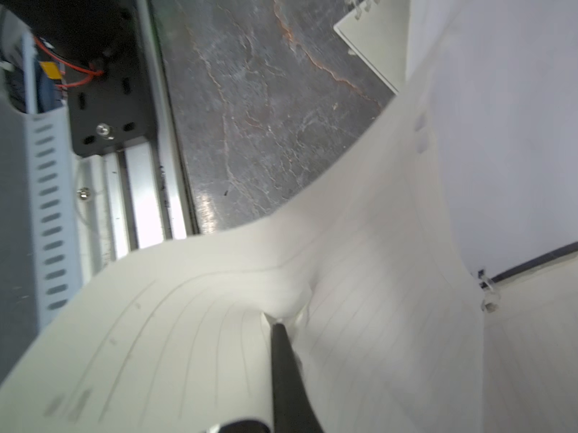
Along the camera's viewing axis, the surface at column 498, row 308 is 0.171 m out.
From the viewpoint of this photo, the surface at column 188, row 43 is 0.206 m away.
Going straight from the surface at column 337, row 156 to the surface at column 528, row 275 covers 0.144 m.
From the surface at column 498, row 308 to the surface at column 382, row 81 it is 0.169 m.
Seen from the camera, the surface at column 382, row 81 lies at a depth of 0.194 m.
